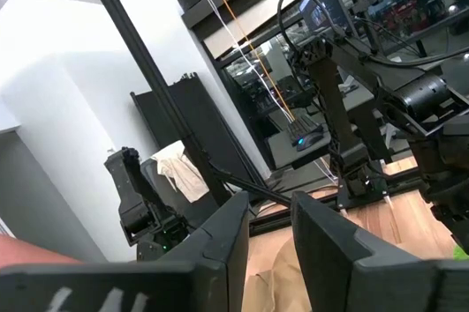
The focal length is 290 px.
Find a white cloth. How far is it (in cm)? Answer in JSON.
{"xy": [175, 167], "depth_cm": 202.9}
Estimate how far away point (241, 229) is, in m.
0.08
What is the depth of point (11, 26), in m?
2.92
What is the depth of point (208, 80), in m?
3.62
